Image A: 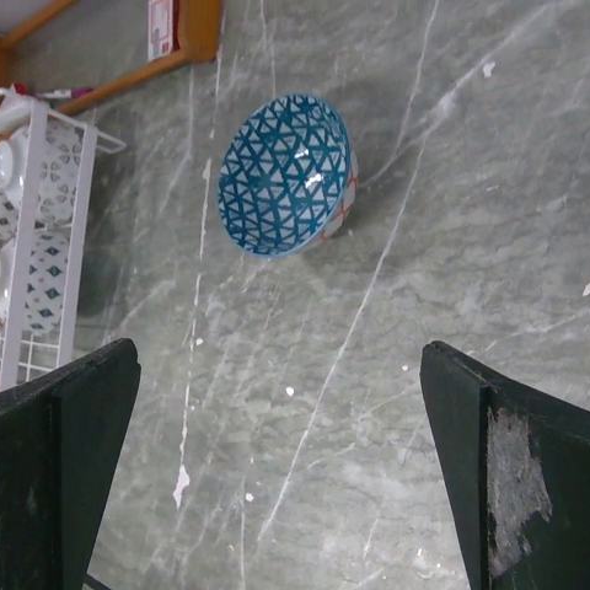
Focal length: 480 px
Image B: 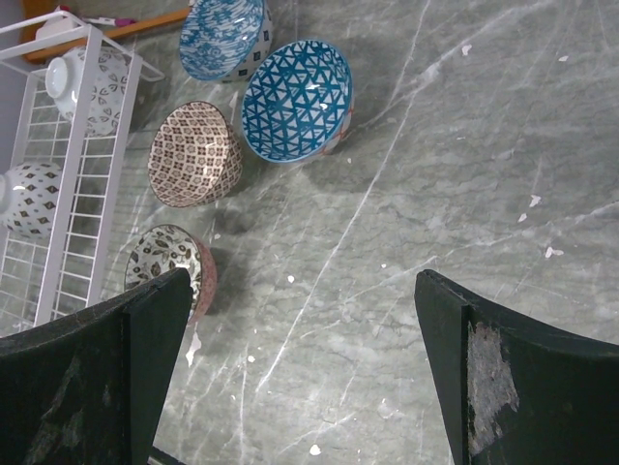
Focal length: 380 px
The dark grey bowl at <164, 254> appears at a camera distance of 43.4 cm.
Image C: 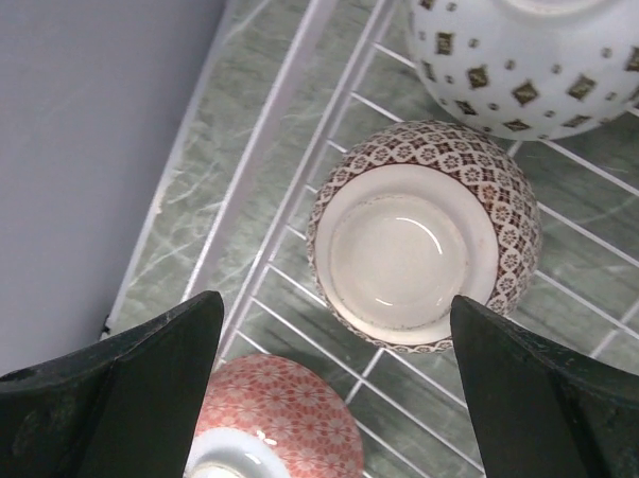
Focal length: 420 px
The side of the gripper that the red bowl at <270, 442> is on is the left.
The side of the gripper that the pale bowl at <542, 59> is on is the right.
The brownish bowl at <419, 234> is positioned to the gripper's right.
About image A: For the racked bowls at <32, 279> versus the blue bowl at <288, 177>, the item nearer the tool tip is the blue bowl.
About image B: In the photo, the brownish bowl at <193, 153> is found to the left of the gripper.
